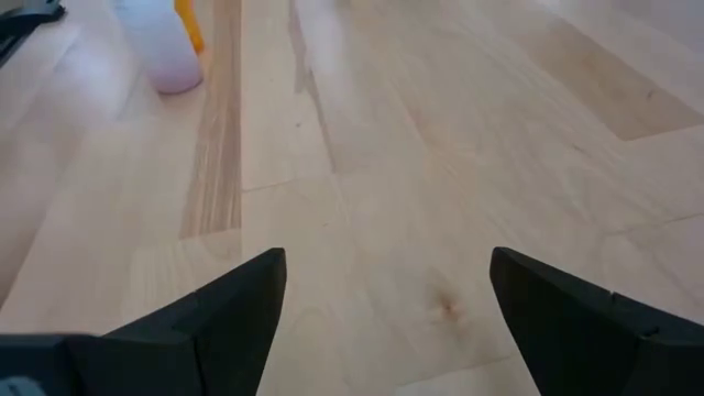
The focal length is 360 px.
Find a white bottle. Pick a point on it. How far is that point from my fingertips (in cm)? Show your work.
Where the fingertips would meet: at (388, 260), depth ~ 10.9 cm
White bottle: at (155, 31), depth ~ 20.4 cm
Forward = object depth - fingertip depth = 20.4 - 10.9 = 9.5 cm
Right of the fingertips ~ -12.5 cm
Down from the fingertips ~ -11.6 cm
Distance = sqrt(forward**2 + right**2 + down**2) = sqrt(9.5**2 + (-12.5)**2 + (-11.6)**2) = 19.5 cm
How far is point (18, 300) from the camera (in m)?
0.139
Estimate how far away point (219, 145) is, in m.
0.192
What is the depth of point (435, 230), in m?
0.146
